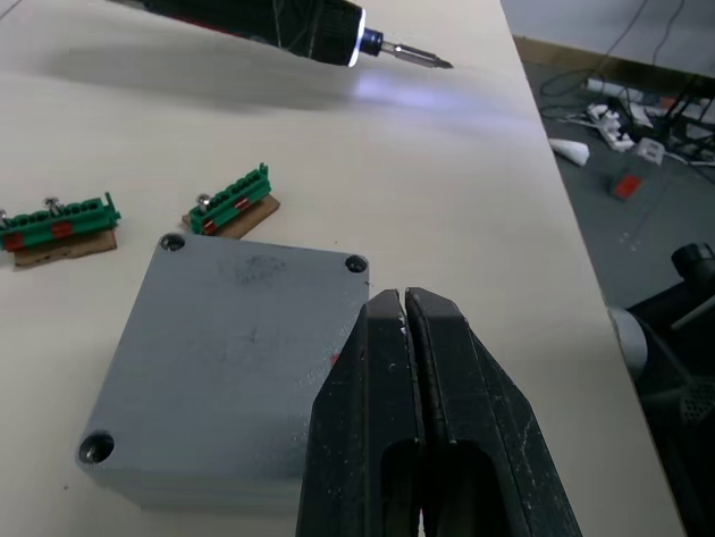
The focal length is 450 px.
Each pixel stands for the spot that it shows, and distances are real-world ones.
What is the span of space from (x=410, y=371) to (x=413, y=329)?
0.014 meters

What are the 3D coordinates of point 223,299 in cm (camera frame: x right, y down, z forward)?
(-4.0, 0.9, 13.2)

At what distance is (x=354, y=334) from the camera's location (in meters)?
0.080

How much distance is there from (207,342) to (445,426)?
0.084 m

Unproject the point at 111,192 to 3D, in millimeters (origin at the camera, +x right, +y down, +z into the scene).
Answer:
(-120, -37, 217)

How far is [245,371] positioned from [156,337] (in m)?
0.027

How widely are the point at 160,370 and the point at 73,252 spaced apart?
4.25 inches

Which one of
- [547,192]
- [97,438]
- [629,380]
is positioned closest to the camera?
[97,438]

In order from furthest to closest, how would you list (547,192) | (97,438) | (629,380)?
(547,192) → (629,380) → (97,438)

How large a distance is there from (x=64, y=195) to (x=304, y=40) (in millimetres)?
159

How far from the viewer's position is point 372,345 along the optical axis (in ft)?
0.231

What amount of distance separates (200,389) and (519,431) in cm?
8.4

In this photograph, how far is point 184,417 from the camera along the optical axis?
0.112m

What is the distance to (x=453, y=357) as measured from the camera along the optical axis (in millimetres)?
68

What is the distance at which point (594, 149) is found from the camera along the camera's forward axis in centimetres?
132.2

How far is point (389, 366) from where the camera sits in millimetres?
67

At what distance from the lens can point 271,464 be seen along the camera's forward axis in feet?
0.352

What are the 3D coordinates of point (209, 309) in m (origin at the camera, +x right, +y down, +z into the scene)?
(-0.043, 0.012, 0.130)

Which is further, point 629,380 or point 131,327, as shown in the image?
point 629,380

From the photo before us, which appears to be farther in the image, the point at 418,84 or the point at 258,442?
the point at 418,84

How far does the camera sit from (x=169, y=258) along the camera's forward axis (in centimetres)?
13.8

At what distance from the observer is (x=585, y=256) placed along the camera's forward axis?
235 millimetres

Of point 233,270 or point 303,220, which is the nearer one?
point 233,270
